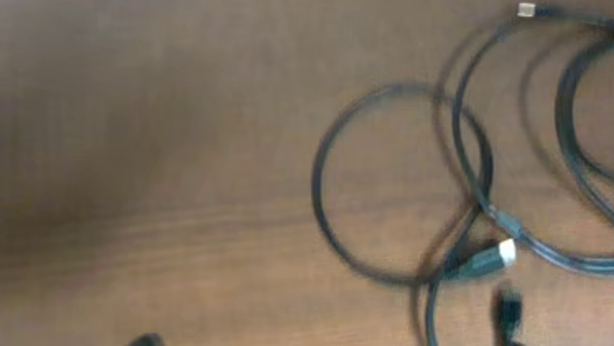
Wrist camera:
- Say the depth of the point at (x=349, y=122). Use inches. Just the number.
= 16.5
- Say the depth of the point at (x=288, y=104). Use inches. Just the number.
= 17.0
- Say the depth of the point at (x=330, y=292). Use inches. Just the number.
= 14.7
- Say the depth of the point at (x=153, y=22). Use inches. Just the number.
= 19.0
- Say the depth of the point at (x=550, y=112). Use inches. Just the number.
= 15.7
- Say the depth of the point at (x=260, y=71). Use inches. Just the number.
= 17.7
